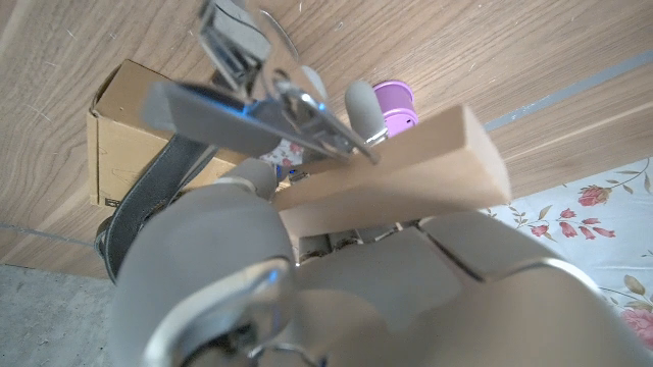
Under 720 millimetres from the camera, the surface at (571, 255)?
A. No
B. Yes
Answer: B.
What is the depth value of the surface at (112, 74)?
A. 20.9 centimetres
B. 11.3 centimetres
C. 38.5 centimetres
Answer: A.
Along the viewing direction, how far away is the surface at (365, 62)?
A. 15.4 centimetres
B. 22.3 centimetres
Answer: B.
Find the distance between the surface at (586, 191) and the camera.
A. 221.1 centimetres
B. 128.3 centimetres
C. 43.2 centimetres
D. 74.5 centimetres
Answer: C.
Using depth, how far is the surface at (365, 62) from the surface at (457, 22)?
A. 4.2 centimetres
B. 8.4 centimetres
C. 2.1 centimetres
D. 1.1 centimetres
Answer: B.
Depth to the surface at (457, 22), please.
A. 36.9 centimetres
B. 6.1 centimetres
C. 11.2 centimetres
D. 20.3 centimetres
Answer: D.
